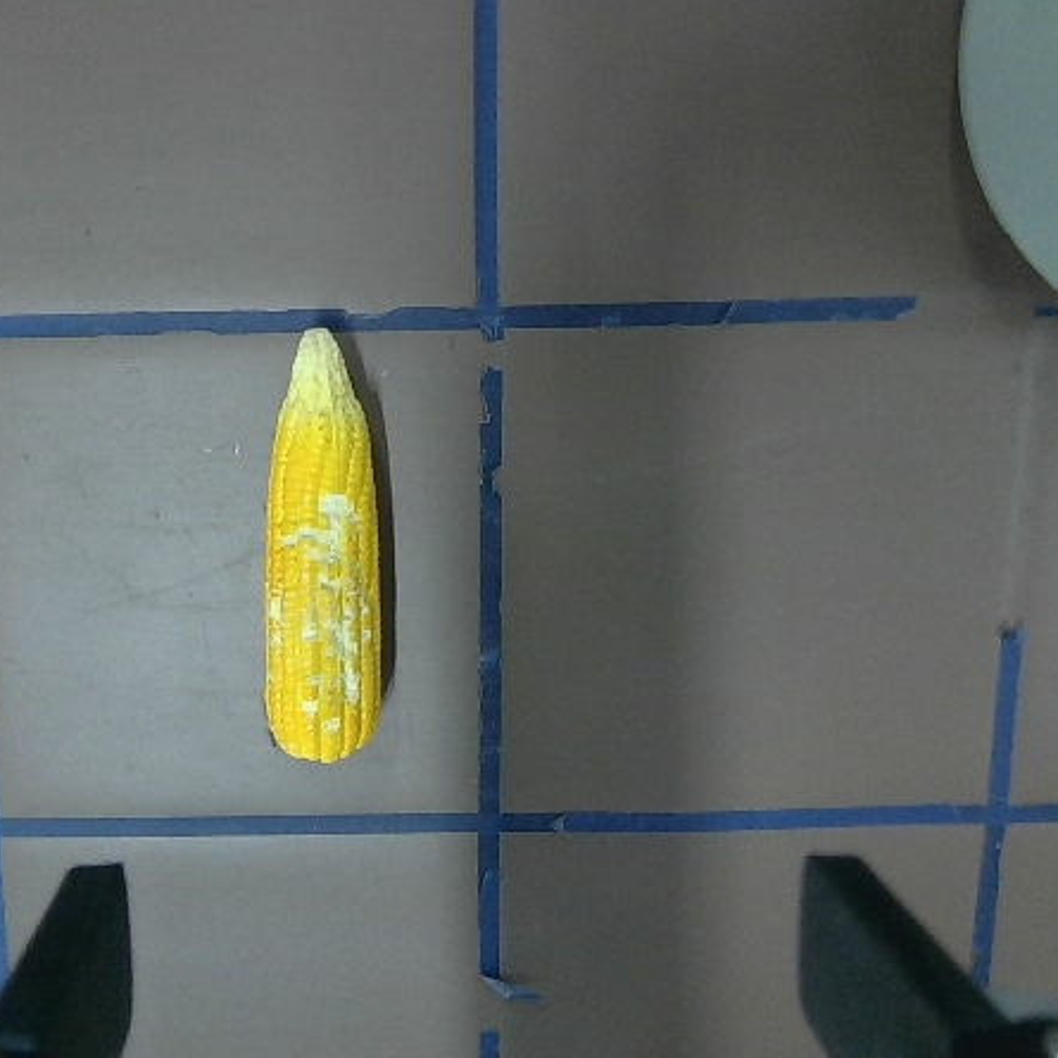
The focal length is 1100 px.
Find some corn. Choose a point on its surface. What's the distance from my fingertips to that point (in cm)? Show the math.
Where the fingertips would meet: at (455, 886), depth ≈ 16.0 cm
Corn: at (324, 524), depth ≈ 45.4 cm
Ahead = object depth − fingertip depth = 45.4 − 16.0 = 29.4 cm
Right of the fingertips ≈ -3.2 cm
Down from the fingertips ≈ -4.2 cm
Straight-line distance = √(ahead² + right² + down²) = √(29.4² + (-3.2)² + (-4.2)²) = 29.9 cm
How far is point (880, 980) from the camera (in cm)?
12.2
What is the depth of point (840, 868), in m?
0.138
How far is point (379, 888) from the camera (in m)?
0.533
